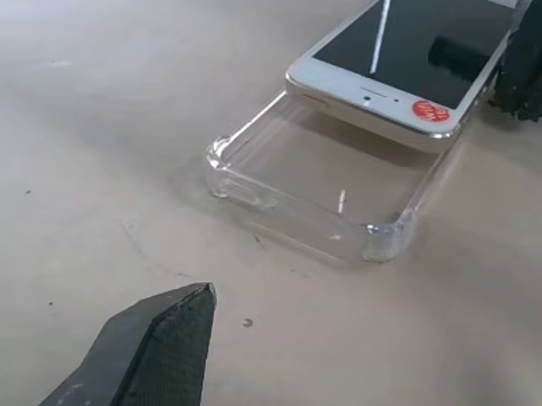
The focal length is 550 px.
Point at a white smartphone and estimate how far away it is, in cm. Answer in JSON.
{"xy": [409, 66], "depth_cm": 18.4}
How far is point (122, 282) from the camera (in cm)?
12.2
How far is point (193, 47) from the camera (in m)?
0.19
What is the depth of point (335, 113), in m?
0.17
